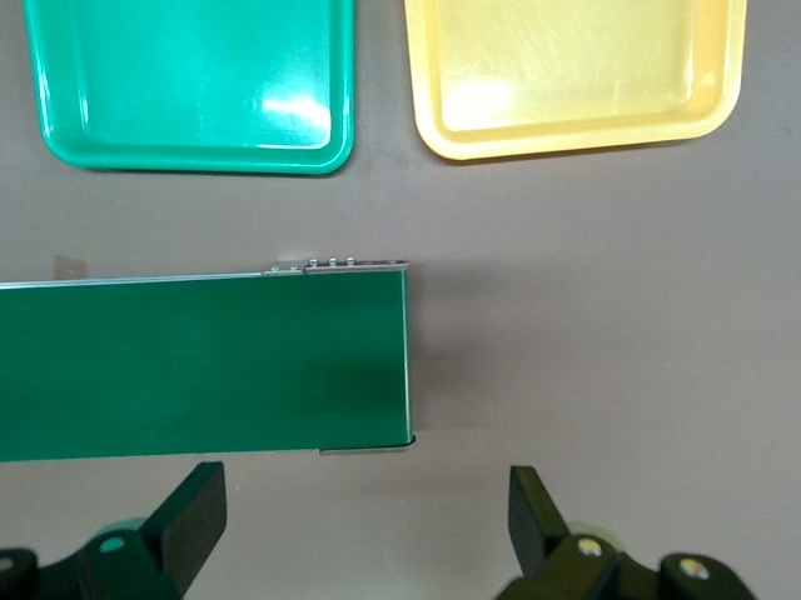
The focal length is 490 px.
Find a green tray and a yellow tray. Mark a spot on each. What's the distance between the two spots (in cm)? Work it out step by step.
Green tray: pixel (148, 84), depth ≈ 40.5 cm
Yellow tray: pixel (516, 75), depth ≈ 40.8 cm
Gap in the image plane ≈ 31.1 cm
Depth gap = 40.8 - 40.5 = 0.3 cm
Total distance = √(gap in the image plane² + depth gap²) = √(31.1² + 0.3²) = 31.1 cm
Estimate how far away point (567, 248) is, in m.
0.442
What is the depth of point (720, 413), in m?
0.481
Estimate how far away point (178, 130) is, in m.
0.412
